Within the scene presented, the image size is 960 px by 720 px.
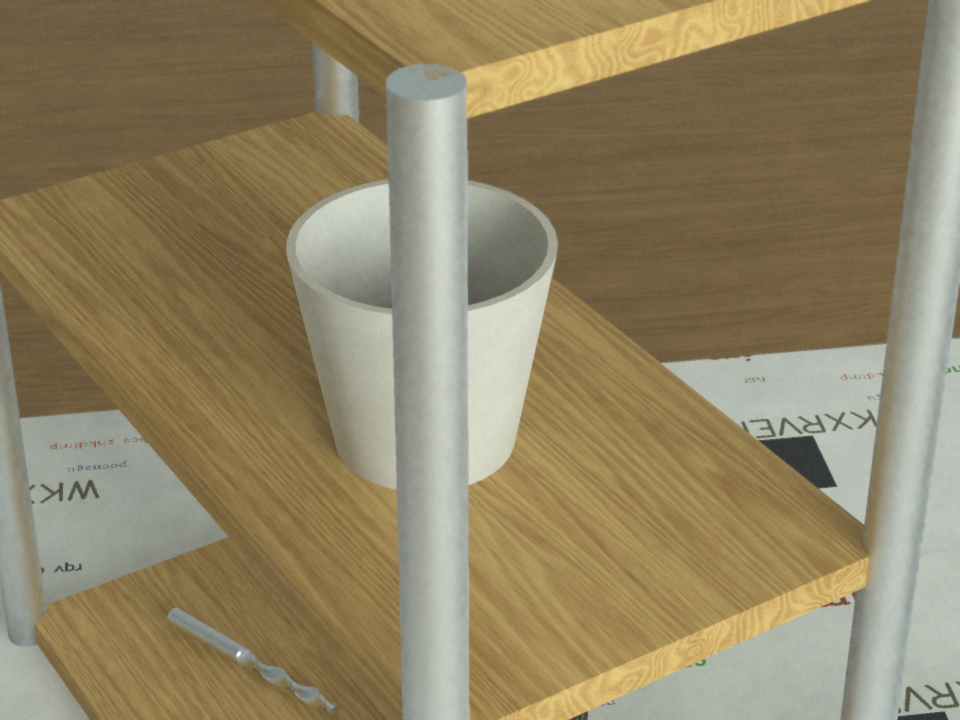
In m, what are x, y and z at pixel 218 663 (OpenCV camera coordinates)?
(-0.114, 0.132, 0.957)

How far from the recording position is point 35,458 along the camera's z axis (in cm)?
110.4

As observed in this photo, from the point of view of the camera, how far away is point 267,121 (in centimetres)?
305.3

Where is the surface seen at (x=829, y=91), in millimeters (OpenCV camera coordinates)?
(498, -382, 3129)

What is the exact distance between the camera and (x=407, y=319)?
20.88 inches

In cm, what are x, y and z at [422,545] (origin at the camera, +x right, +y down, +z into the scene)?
(-1.5, 4.8, 56.7)

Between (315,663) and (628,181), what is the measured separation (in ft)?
6.582

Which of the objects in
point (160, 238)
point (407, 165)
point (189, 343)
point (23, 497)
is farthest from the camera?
point (23, 497)

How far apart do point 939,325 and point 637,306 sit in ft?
6.622

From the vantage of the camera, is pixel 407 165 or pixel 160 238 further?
pixel 160 238

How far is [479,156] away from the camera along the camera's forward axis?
2.969 m

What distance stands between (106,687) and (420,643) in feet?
1.285

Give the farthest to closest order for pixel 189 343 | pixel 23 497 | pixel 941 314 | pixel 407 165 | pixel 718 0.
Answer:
pixel 23 497
pixel 189 343
pixel 941 314
pixel 718 0
pixel 407 165

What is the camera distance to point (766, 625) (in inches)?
26.67

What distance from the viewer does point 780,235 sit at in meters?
2.794

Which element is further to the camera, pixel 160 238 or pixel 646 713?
pixel 646 713

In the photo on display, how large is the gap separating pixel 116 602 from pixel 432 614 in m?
0.441

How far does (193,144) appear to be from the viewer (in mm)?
2997

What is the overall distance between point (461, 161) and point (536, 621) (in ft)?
0.654

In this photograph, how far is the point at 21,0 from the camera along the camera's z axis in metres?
3.386

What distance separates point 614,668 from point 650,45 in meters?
0.201

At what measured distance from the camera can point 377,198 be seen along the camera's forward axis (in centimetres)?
73.2
